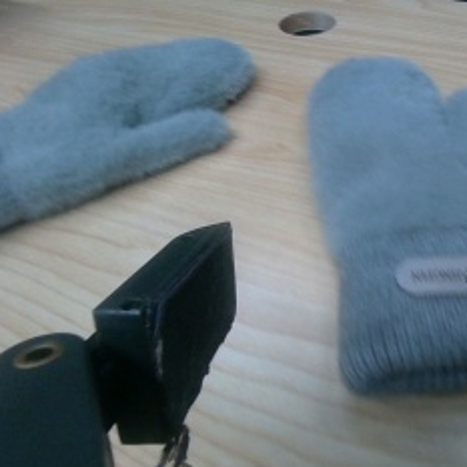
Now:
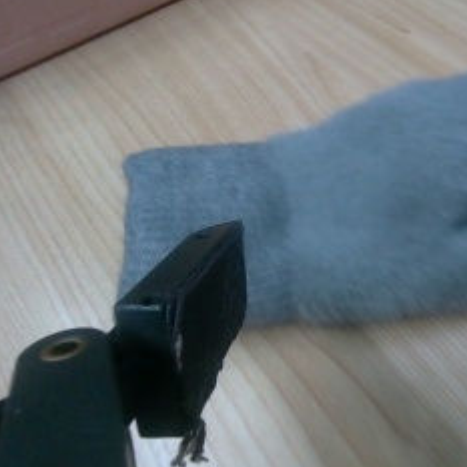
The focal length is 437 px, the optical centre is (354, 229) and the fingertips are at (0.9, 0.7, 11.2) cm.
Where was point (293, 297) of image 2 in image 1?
[14, 192]
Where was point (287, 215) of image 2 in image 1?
out of view
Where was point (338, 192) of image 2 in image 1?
[35, 128]
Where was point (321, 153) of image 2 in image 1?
[19, 114]
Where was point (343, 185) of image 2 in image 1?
[38, 123]
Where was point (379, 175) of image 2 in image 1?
[63, 109]
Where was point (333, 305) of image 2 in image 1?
[46, 186]
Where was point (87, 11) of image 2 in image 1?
out of view
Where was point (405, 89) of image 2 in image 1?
[74, 64]
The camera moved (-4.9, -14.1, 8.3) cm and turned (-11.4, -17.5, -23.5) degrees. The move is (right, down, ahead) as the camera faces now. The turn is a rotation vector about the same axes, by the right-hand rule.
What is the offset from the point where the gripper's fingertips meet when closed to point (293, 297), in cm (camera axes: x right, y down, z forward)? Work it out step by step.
Match in image 1: (14, 192)
Lens distortion: small
Corrected for the turn = (14, 192) rotated by (11.4, 17.5, 23.5) degrees = (229, 20)
Disparity in y = 20 - 297 = -277 px
Pixels from centre = 20 - 229 = -209 px
Depth = (focal length × move down - pixels from centre × move ahead) / disparity = (437 × (-14.1) - (-209) × 8.3) / (-277) = (-6161.7 - (-1734.7)) / (-277) = -4427 / (-277) = 16.0 cm
Right of the camera = (x - centre x) × depth / focal length = (293 - 354) × 16.0 / 437 = -2.2 cm
Down from the camera = (y - centre y) × depth / focal length = (297 - 229) × 16.0 / 437 = 2.5 cm
Offset = (right, down, depth) - fingertips = (-2.2, 2.5, 16.0) - (0.9, 0.7, 11.2) = (-3.1, 1.8, 4.8) cm
Between the fingers? no
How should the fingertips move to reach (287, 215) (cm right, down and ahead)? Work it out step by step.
Match in image 1: out of view, so can't triangulate
Depth by eye ≈ 16.9 cm
Right of the camera = (x - centre x) × depth / focal length = (287 - 354) × 16.9 / 437 = -2.6 cm
Down from the camera = (y - centre y) × depth / focal length = (215 - 229) × 16.9 / 437 = -0.5 cm
Offset = (right, down, depth) - fingertips = (-2.6, -0.5, 16.9) - (0.9, 0.7, 11.2) = (-3.5, -1.2, 5.7) cm
Between the fingers? no
